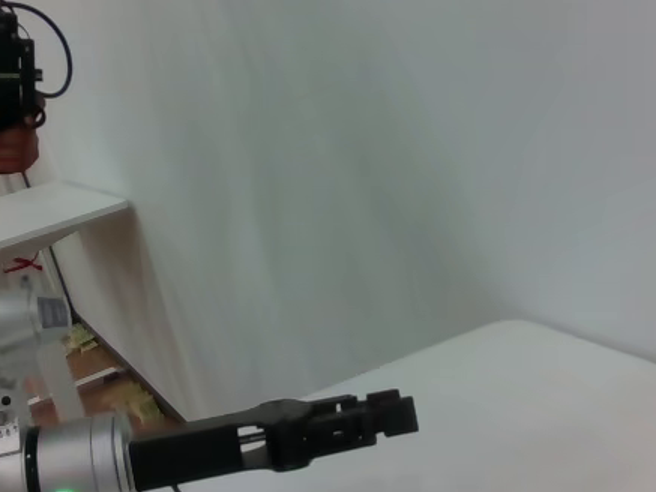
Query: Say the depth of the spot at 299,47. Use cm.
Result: approximately 113.1 centimeters
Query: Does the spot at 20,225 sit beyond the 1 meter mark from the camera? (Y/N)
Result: Y
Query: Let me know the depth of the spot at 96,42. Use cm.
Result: approximately 197.9 centimeters
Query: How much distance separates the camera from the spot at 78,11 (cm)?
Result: approximately 202.5 centimeters
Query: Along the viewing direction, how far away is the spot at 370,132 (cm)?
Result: approximately 104.2 centimeters
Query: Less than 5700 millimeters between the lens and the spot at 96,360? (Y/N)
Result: Y
